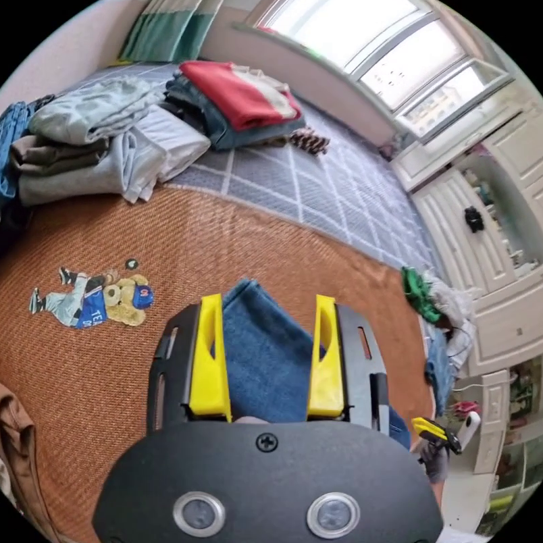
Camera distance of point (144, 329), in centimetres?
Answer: 23 cm.
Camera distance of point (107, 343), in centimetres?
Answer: 19 cm.
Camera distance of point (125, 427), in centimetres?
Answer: 15 cm.
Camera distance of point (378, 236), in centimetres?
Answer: 81 cm.
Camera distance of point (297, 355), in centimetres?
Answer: 31 cm.
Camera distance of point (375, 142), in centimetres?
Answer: 181 cm.
